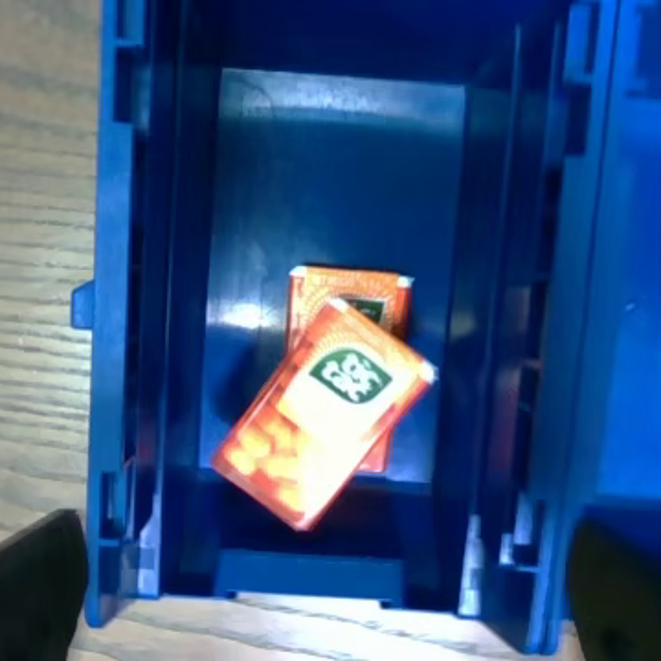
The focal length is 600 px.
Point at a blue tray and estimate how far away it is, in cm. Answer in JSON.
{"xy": [123, 276], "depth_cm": 10.8}
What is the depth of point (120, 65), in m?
0.105
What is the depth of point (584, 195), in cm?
10.9
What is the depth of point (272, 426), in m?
0.154
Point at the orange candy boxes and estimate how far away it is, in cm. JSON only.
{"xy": [325, 421], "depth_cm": 15.4}
